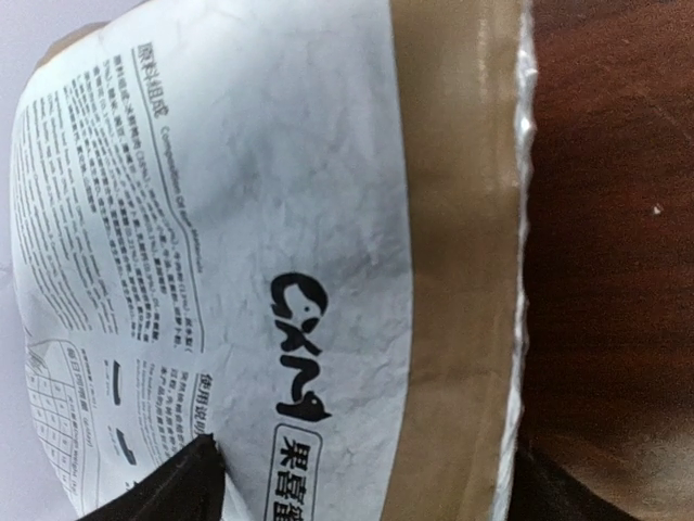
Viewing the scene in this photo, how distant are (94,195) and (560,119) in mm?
144

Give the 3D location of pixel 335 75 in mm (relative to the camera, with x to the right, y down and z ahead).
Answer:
(-4, -39, 67)

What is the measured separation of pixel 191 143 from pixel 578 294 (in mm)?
116

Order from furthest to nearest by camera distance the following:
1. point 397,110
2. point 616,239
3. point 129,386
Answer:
point 129,386 → point 616,239 → point 397,110

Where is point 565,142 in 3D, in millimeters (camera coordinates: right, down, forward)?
(62, -38, 93)

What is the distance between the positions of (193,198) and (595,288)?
11.7cm

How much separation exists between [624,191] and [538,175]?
27mm

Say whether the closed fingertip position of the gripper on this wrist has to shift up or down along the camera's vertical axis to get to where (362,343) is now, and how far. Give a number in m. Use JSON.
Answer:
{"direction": "up", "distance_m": 0.036}

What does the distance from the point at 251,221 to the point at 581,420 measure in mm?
118

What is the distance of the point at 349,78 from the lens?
0.066 m

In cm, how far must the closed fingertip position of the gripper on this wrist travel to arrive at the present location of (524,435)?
6.2

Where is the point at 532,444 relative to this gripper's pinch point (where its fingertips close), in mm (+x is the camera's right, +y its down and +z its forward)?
(62, 9, 17)

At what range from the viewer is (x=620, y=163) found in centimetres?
8.3

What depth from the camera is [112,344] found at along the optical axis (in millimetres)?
118

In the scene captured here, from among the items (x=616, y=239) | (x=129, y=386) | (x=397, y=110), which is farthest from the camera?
(x=129, y=386)

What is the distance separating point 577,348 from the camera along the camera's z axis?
9.8 cm

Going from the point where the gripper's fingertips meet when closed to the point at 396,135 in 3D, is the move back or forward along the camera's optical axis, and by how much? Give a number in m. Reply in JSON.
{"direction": "back", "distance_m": 0.024}

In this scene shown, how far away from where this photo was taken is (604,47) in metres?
0.078

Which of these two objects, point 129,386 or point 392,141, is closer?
point 392,141

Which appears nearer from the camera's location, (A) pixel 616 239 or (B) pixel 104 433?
(A) pixel 616 239

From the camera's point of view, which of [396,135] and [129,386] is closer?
[396,135]

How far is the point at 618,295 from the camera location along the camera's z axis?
3.49 inches

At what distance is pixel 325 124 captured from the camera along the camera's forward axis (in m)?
0.072

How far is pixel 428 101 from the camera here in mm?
66

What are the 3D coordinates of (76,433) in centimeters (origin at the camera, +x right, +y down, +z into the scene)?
(-13.5, 7.8, 12.9)

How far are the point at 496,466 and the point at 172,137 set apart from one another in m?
0.111

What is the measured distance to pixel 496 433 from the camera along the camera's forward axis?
7.2cm
